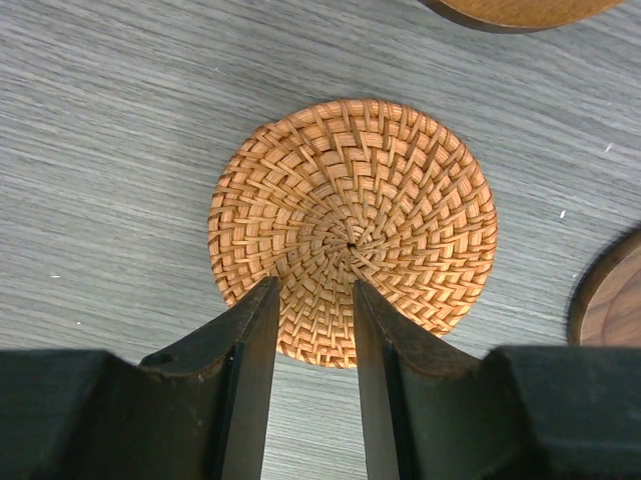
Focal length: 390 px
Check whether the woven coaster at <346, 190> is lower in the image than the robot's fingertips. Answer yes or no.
No.
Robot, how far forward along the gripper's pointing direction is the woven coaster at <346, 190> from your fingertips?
1.9 cm.
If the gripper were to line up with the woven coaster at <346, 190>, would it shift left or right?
Right.
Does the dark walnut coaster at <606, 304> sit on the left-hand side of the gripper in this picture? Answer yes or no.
No.
